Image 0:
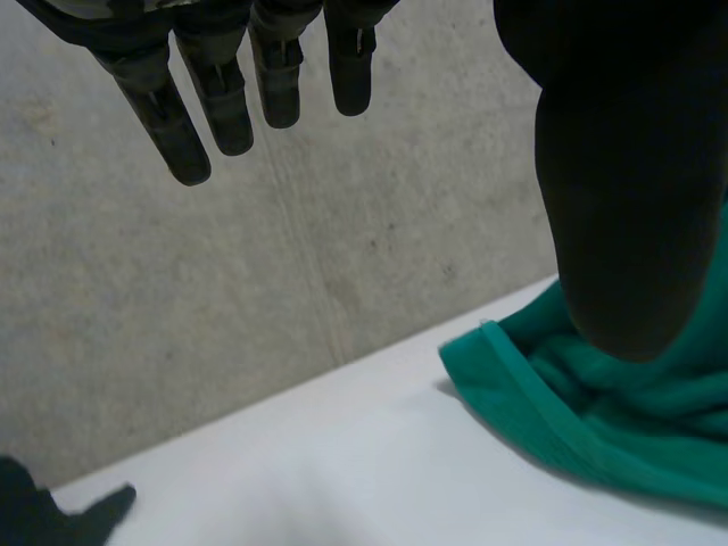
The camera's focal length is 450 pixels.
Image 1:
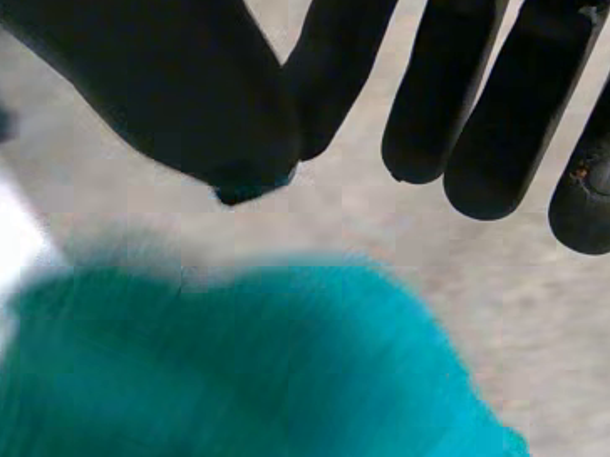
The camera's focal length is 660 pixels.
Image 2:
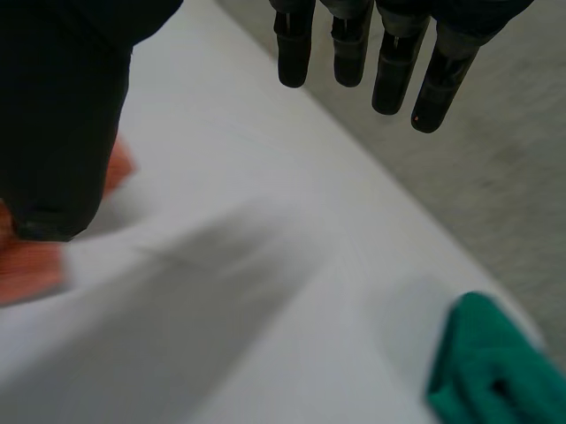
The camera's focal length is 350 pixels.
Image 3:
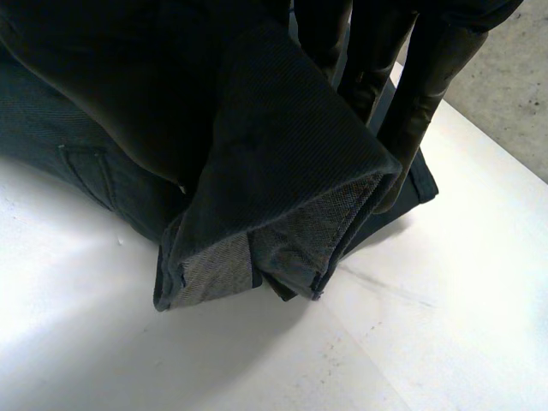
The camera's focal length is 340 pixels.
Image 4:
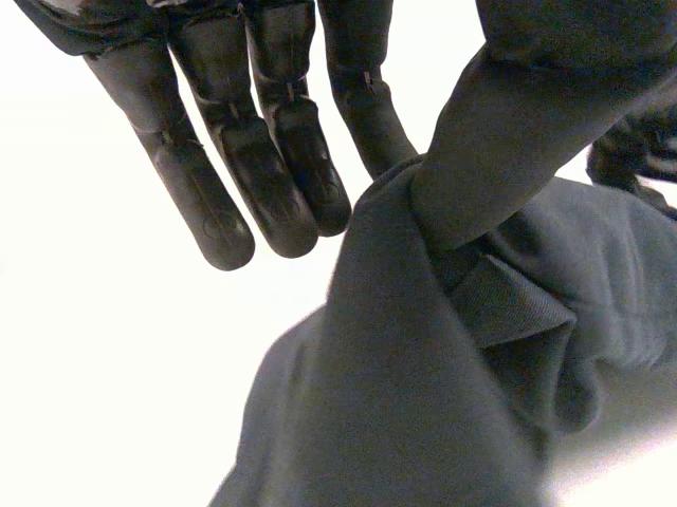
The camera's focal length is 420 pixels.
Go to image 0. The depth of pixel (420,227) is 687 mm.
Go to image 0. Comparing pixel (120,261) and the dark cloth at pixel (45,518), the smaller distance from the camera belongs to the dark cloth at pixel (45,518).
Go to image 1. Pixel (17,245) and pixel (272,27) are 355 mm apart.
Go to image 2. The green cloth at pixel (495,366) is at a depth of 247 mm.
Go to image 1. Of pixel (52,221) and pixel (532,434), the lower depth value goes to pixel (532,434).
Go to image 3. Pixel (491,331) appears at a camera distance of 231 mm.
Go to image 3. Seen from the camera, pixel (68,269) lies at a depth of 146 mm.
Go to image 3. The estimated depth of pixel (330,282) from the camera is 200 mm.
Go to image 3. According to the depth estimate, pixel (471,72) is 569 mm from the camera.
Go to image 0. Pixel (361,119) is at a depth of 648 mm.
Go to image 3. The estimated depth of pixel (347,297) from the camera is 198 mm.
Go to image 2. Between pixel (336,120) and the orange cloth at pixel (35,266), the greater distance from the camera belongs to pixel (336,120).
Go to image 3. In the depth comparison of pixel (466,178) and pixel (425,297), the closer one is pixel (425,297).
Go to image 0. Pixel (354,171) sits 644 mm from the camera.
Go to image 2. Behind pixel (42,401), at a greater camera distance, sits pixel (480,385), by 94 mm.
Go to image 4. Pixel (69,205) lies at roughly 513 mm from the camera.
